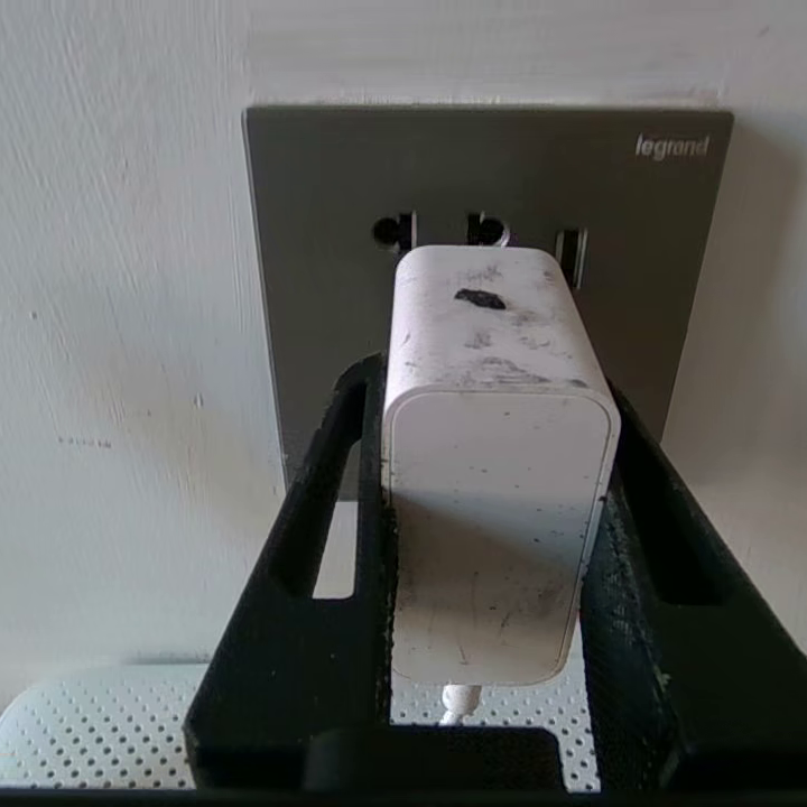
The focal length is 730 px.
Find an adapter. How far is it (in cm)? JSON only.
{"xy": [495, 494], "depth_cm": 9.9}
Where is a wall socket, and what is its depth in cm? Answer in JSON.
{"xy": [323, 259], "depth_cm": 15.7}
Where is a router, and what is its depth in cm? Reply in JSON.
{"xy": [87, 727], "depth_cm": 20.7}
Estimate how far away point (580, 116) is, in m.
0.144
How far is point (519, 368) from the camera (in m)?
0.096
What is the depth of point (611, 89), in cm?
14.7
